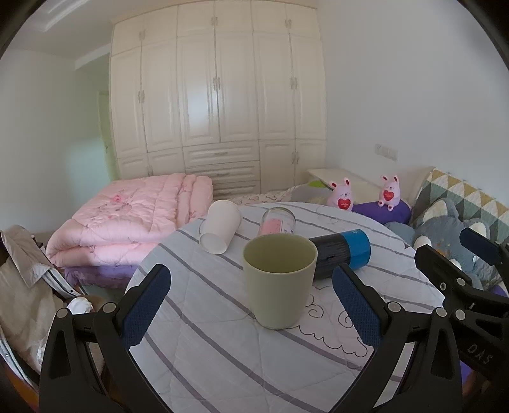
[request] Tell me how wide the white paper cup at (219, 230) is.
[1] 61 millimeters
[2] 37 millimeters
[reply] 1
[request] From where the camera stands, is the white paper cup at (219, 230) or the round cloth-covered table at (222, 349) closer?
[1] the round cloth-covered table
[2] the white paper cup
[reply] 1
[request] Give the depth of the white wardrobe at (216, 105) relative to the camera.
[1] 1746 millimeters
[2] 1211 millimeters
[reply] 1
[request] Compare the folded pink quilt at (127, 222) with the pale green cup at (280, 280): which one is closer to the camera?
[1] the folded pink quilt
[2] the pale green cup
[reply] 2
